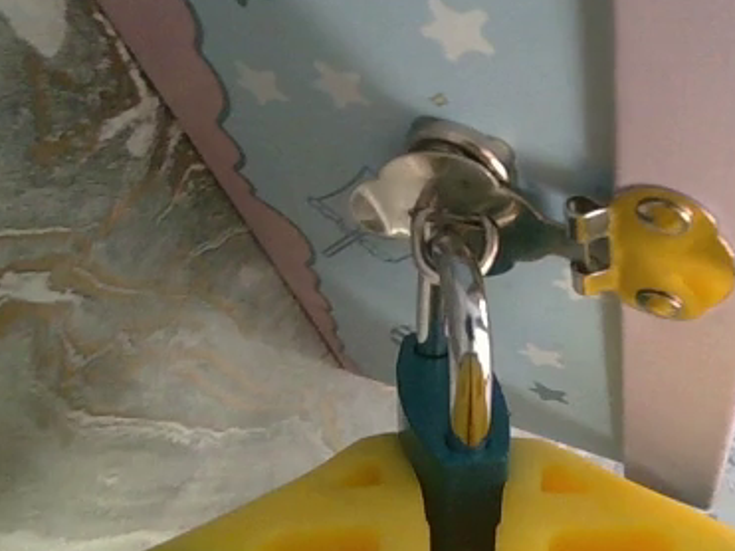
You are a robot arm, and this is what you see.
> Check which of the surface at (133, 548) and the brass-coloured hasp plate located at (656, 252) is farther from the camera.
the surface at (133, 548)
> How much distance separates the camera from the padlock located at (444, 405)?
8.1 centimeters
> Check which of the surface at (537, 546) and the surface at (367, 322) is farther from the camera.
the surface at (367, 322)
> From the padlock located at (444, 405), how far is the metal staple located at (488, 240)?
1.7 centimeters
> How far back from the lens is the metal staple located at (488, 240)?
7.8 centimeters
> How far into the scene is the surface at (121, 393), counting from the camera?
11.0 centimeters
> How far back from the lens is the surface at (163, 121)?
10.2 centimeters
